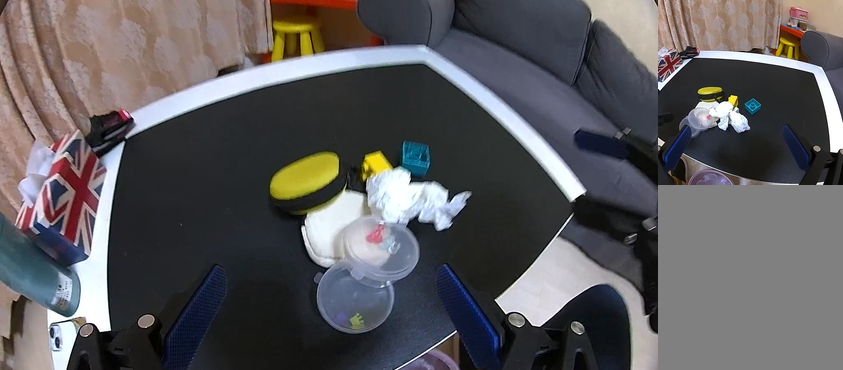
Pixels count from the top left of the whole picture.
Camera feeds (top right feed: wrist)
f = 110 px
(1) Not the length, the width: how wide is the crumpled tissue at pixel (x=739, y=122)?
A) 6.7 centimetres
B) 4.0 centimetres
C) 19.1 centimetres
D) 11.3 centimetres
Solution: B) 4.0 centimetres
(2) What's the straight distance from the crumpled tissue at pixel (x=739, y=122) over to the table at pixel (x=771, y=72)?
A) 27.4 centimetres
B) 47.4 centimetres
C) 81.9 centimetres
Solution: A) 27.4 centimetres
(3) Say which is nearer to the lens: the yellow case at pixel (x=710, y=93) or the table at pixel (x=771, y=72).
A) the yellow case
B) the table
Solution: A) the yellow case
